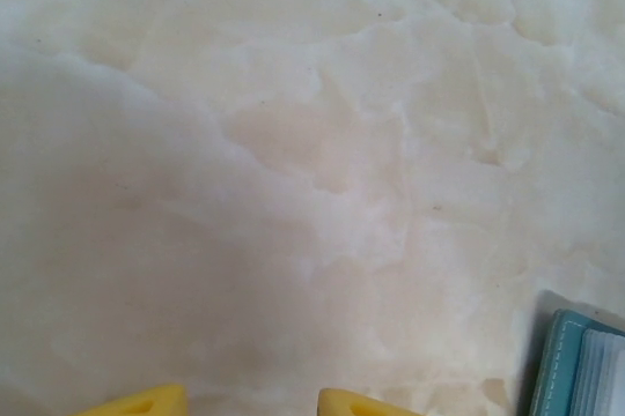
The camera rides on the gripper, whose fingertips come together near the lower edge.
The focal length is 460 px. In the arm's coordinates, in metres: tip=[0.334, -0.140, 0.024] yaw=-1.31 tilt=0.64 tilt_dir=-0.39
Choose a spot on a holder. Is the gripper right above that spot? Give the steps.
Holder: pixel (581, 413)
Where the gripper would land: (231, 393)
Gap right in the picture ~ 0.106 m
Gap up in the picture ~ -0.014 m
Picture right, in the arm's axes = (cos(yaw), sin(yaw)) = (cos(-1.31), sin(-1.31)) = (0.258, -0.966)
Picture up, in the arm's axes = (-sin(yaw), cos(yaw)) = (0.966, 0.258)
Move = gap right * picture right + gap up * picture up = 0.106 * (0.258, -0.966) + (-0.014) * (0.966, 0.258) = (0.014, -0.106) m
New position = tip + move = (0.334, -0.140) + (0.014, -0.106) = (0.348, -0.246) m
Distance to move = sqrt(0.014**2 + (-0.106)**2) = 0.107 m
Lined up (within 0.02 m)? 0.107 >= 0.02, so no
